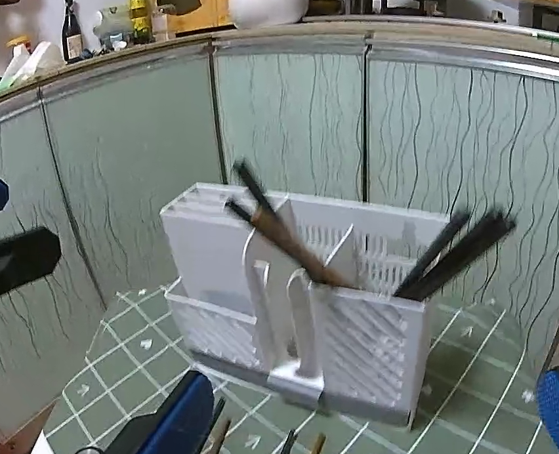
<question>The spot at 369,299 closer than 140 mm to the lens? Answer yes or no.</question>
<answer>no</answer>
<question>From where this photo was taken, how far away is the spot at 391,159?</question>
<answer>That's 737 mm.</answer>
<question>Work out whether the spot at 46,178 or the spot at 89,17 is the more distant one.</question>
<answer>Farther: the spot at 89,17</answer>
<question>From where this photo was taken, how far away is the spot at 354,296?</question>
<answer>It's about 259 mm away.</answer>
